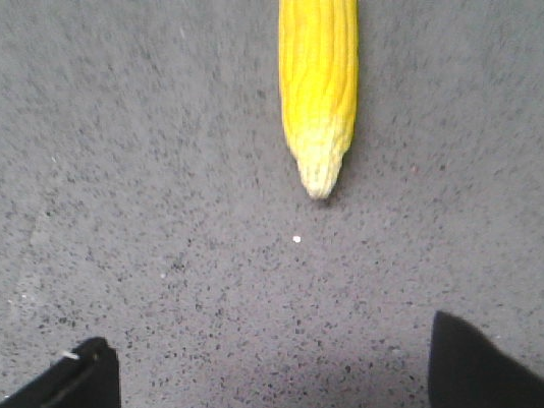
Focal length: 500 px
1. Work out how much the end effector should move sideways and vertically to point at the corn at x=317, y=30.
right by 2.4 centimetres and up by 7.8 centimetres
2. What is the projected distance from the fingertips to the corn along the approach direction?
22.2 centimetres
